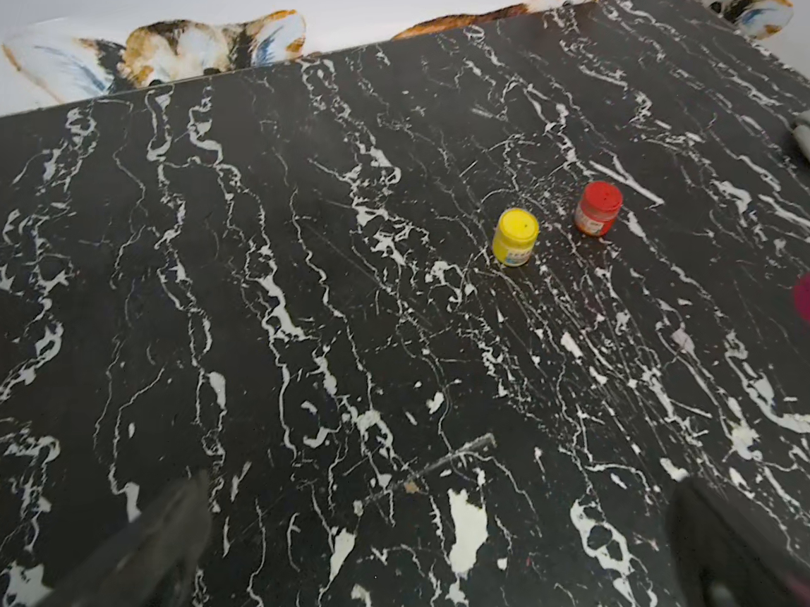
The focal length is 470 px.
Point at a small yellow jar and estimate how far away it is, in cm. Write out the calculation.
Position in the image: (519, 230)
Opposite edges: (504, 263), (525, 210)
Size in pixels = sqrt((525 - 504)^2 + (263 - 210)^2) = 57 px
True size: about 4.4 cm
Distance from the camera = focal length * true size / size in pixels = 470 * 4.4 / 57 = 36.3 cm
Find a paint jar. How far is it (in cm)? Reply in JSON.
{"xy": [599, 206], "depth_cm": 40.2}
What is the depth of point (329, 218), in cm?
41.1
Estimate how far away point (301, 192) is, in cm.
42.4
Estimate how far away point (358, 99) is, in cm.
50.9
